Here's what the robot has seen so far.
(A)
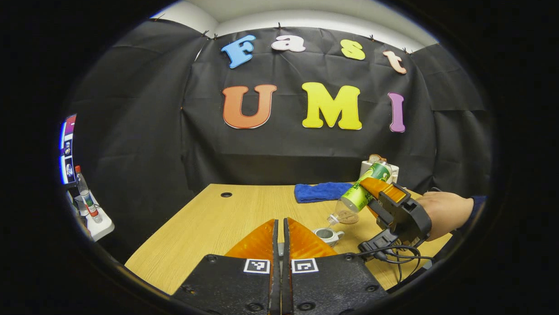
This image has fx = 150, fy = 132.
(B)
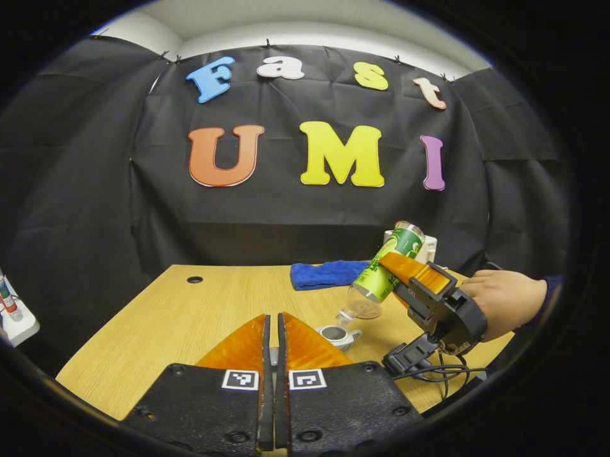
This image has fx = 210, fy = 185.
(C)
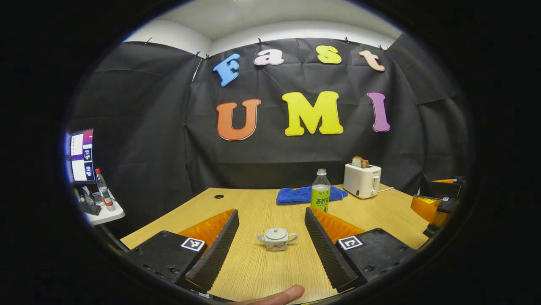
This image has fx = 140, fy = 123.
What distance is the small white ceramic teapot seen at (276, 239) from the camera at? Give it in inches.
9.7 inches
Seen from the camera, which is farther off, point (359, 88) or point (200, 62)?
Point (200, 62)
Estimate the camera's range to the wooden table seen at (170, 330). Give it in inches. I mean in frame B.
11.3 inches
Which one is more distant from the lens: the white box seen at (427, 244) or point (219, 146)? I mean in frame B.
Point (219, 146)
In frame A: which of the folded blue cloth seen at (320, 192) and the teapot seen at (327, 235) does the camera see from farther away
The folded blue cloth
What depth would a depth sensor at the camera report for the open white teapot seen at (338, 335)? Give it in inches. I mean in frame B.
10.9 inches
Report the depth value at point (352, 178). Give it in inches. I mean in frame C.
22.2 inches
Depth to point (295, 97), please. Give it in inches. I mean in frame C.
28.6 inches
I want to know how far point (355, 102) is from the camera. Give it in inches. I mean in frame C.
25.2 inches
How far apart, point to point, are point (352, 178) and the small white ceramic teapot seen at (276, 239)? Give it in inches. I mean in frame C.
20.1 inches
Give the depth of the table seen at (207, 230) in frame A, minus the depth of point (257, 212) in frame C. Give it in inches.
-6.3 inches
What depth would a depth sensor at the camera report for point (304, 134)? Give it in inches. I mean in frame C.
28.7 inches
